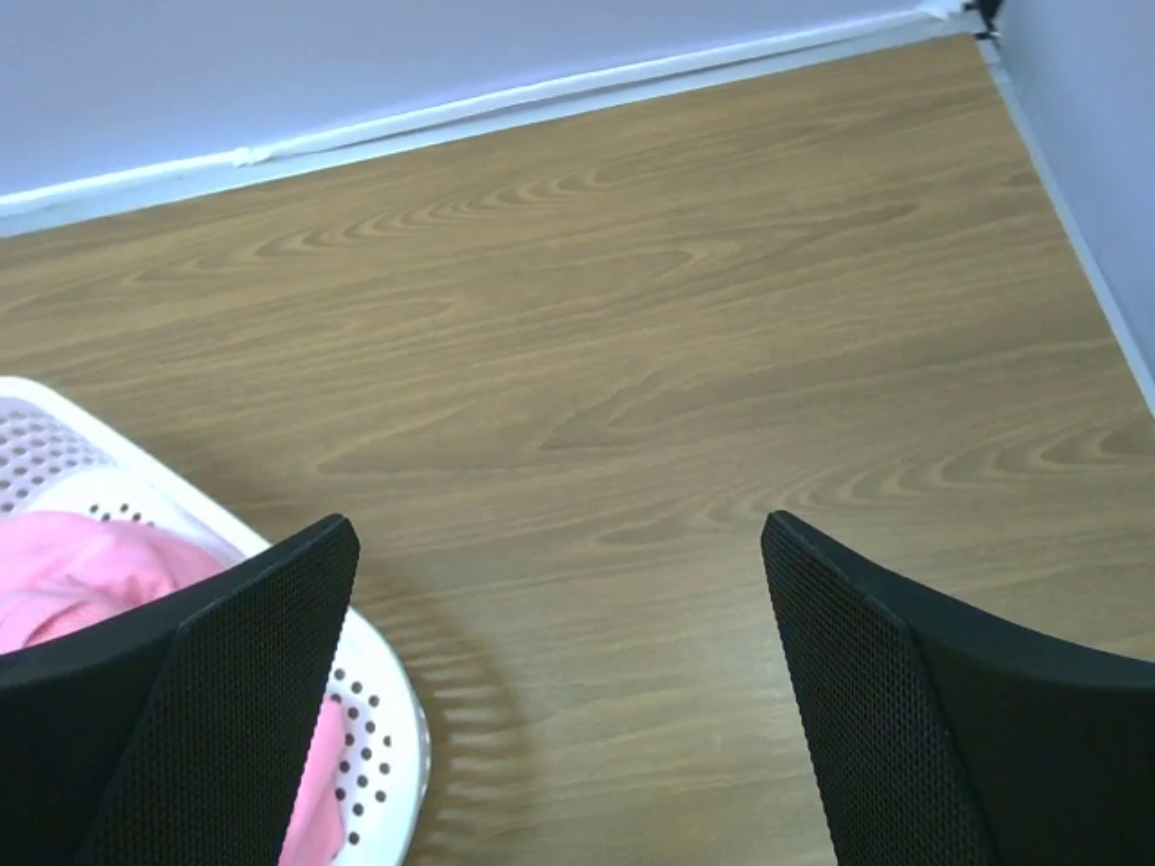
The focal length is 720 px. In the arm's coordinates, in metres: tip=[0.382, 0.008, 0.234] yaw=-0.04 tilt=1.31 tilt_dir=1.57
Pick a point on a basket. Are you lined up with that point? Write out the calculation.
Basket: pixel (65, 460)
Going straight down, the gripper lands at: (639, 665)
Error right in the picture ≈ -0.331 m
Error up in the picture ≈ 0.120 m
Picture right, in the arm's axes = (cos(yaw), sin(yaw)) = (cos(-0.04), sin(-0.04)) = (0.999, -0.040)
Picture up, in the arm's axes = (-sin(yaw), cos(yaw)) = (0.040, 0.999)
Move = error right · picture right + error up · picture up = -0.331 · (0.999, -0.040) + 0.120 · (0.040, 0.999) = (-0.326, 0.133) m
Target = tip + move = (0.382, 0.008) + (-0.326, 0.133) = (0.056, 0.141) m
Distance to move = √((-0.326)² + 0.133²) = 0.352 m
Lined up (within 0.02 m)? 0.352 ≥ 0.02, so no
